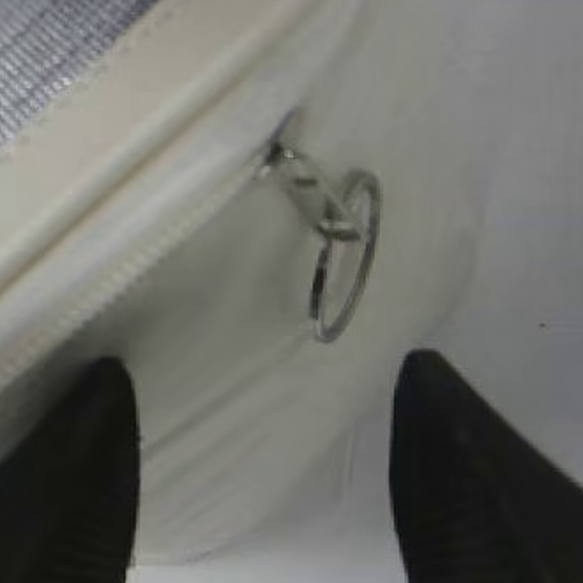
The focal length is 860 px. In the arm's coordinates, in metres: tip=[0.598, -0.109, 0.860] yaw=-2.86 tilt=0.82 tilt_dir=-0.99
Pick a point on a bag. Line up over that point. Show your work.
Bag: pixel (131, 129)
Going straight down, the gripper lands at: (358, 471)
Error right in the image ~ -0.006 m
Error up in the image ~ 0.031 m
Image right, in the arm's axes = (cos(yaw), sin(yaw)) = (cos(-2.86), sin(-2.86)) = (-0.961, -0.278)
Image up, in the arm's axes = (-sin(yaw), cos(yaw)) = (0.278, -0.961)
Move = error right * image right + error up * image up = -0.006 * (-0.961, -0.278) + 0.031 * (0.278, -0.961) = (0.014, -0.028) m
Goal = tip + move = (0.598, -0.109) + (0.014, -0.028) = (0.612, -0.137) m
Length of the move = sqrt(0.014**2 + (-0.028)**2) = 0.031 m
Lined up before moving (within 0.02 m)? 0.031 >= 0.02, so no
